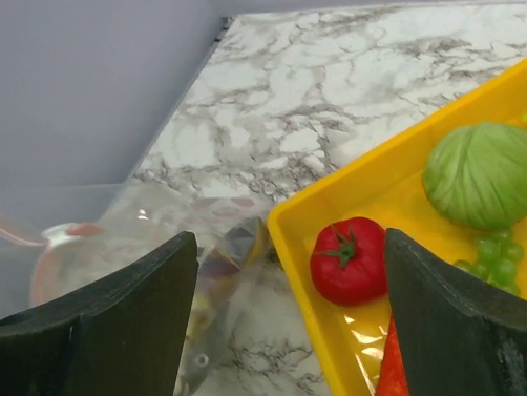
What is the remaining forward travel for the fingers to reach the red tomato at [348, 259]? Round it.
10 centimetres.

Are my finger tips less than 30 centimetres off from the red pepper at [393, 394]? True or false?
True.

Based on this wrist cam shot, is the red tomato at [348, 259] left of where the TCP is now? True or false?
False.

